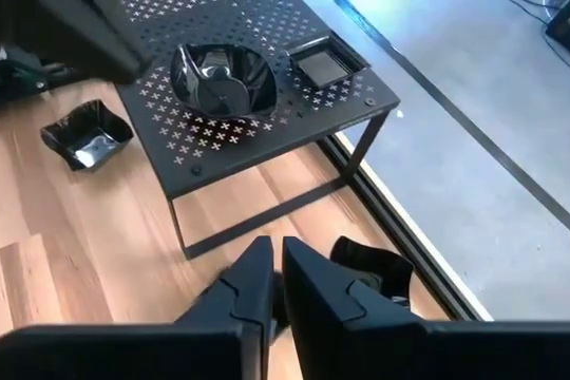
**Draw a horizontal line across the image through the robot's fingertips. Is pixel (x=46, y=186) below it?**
No.

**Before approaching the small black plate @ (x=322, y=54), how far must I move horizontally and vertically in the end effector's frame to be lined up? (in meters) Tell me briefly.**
It's 0.060m to the right and 0.063m up.

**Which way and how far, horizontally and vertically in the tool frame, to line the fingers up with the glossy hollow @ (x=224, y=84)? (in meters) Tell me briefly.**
The gripper should go 0.030m to the left and 0.038m up.

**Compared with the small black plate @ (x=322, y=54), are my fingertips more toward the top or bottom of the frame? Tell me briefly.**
The fingertips are closer to the bottom edge than the small black plate @ (x=322, y=54).

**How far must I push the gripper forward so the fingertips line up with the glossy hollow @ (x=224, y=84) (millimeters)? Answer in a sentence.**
The remaining forward travel before the fingers are even with the glossy hollow @ (x=224, y=84) is 195mm.

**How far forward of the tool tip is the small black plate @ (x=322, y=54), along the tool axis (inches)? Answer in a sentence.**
The gripper's remaining advance to be level with the small black plate @ (x=322, y=54) is 10.2in.

